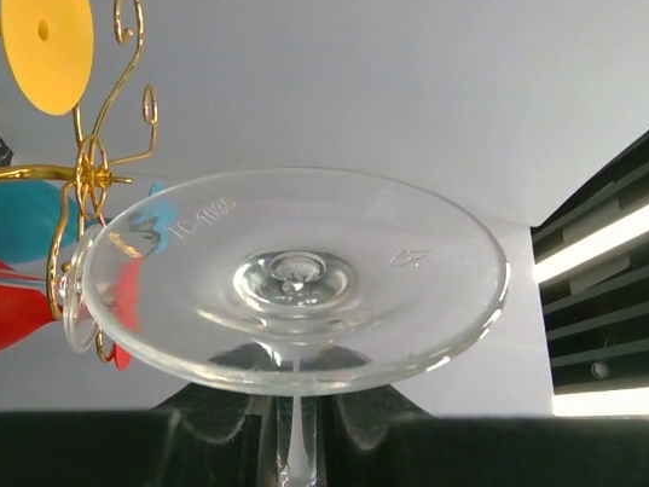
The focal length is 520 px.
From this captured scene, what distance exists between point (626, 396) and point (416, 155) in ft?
7.176

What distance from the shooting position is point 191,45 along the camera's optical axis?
63.3 centimetres

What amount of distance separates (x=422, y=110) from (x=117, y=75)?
415 millimetres

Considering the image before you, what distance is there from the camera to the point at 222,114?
2.506ft

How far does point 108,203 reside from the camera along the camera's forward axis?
36.01 inches

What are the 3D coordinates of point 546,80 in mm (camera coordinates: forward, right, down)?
(672, 279, -205)

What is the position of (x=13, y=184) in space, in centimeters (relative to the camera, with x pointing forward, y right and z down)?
(40.8, -24.9, -4.7)

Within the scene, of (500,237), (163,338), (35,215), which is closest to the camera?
(163,338)

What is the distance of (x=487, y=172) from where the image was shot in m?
0.892

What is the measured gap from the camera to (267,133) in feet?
2.644

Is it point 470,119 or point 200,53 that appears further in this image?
point 470,119

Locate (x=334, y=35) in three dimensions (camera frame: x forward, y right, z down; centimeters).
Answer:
(61.2, 1.1, -24.0)

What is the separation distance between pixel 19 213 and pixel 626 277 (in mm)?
2777

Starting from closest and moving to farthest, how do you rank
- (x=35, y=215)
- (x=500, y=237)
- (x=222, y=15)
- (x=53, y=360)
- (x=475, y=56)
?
(x=35, y=215) < (x=222, y=15) < (x=475, y=56) < (x=53, y=360) < (x=500, y=237)

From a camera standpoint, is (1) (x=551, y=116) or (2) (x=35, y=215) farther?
(1) (x=551, y=116)

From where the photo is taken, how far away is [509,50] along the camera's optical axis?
2.041 ft

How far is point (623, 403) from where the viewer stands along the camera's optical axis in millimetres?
2445

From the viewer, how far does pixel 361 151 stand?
846 millimetres

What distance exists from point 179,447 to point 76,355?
34.94 inches

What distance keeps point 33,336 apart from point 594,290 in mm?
2707

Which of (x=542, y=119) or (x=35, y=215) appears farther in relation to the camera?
(x=542, y=119)

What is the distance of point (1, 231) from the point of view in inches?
15.54

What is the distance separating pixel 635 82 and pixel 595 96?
4.6 centimetres
